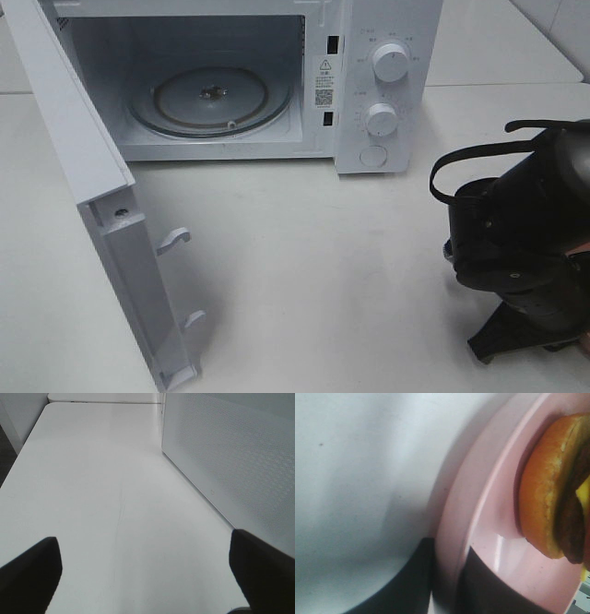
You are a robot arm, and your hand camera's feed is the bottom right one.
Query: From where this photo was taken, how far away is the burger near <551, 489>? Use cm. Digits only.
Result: 13.4
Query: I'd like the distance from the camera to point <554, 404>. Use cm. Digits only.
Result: 13.9
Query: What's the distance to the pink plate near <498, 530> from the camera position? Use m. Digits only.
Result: 0.151
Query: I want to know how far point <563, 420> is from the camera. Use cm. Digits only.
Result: 13.8
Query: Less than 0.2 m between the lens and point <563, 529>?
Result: Yes
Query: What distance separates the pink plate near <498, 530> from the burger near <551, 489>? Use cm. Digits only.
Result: 4.1
